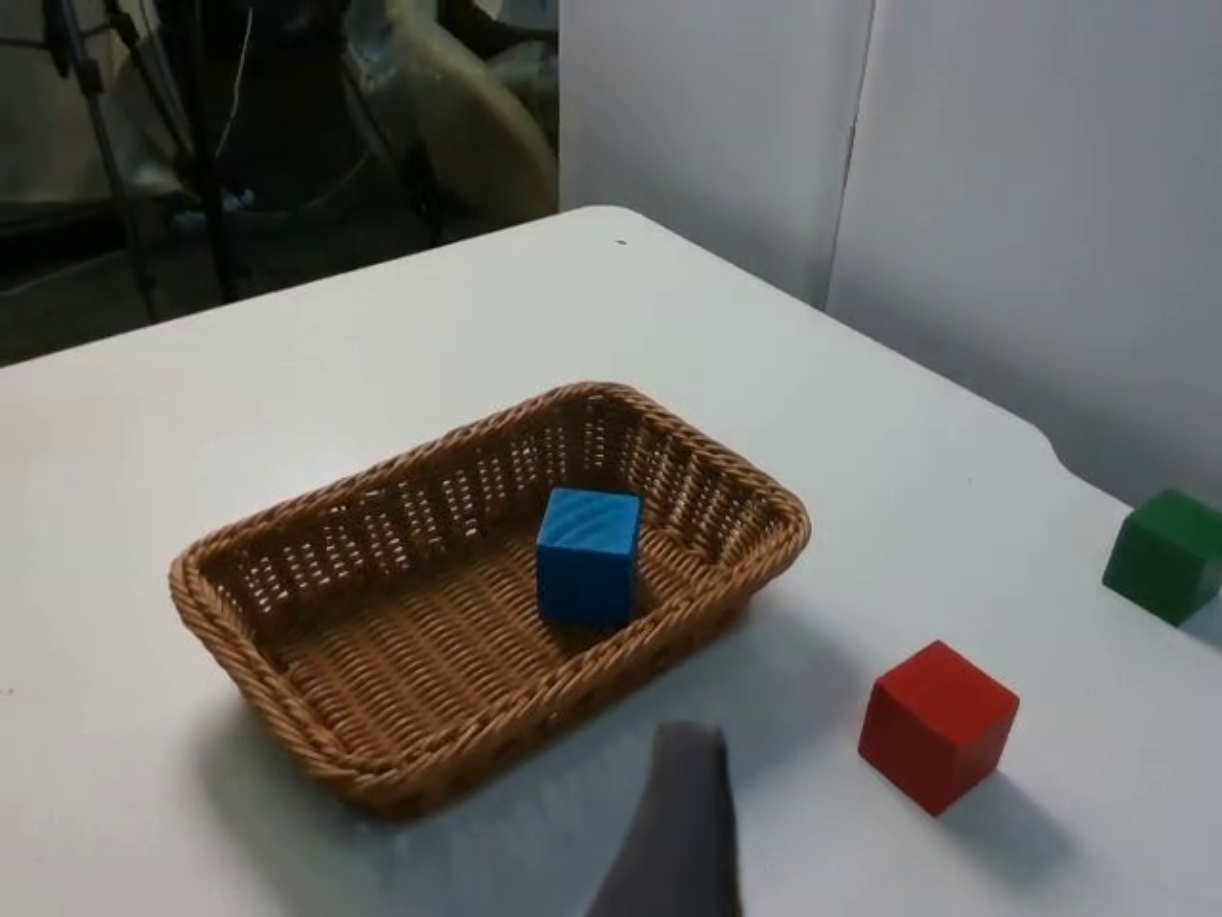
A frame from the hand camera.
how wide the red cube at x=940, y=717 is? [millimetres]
about 74 mm

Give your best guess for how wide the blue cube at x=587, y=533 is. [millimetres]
about 51 mm

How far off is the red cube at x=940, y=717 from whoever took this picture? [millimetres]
about 538 mm

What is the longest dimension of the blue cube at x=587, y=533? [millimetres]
about 71 mm

